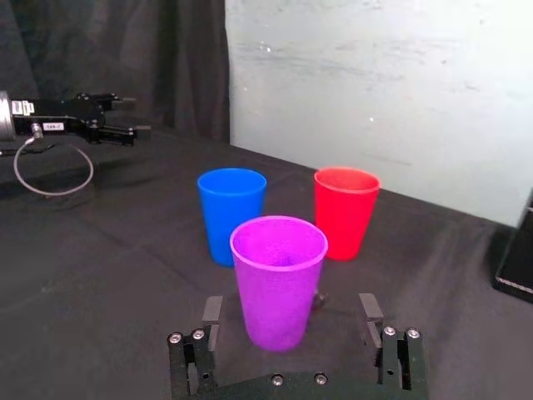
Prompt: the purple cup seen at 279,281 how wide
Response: ~5.2cm

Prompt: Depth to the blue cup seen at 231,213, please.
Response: ~28.7cm

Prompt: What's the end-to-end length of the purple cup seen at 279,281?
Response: ~9.7cm

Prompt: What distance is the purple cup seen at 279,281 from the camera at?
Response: ~19.1cm

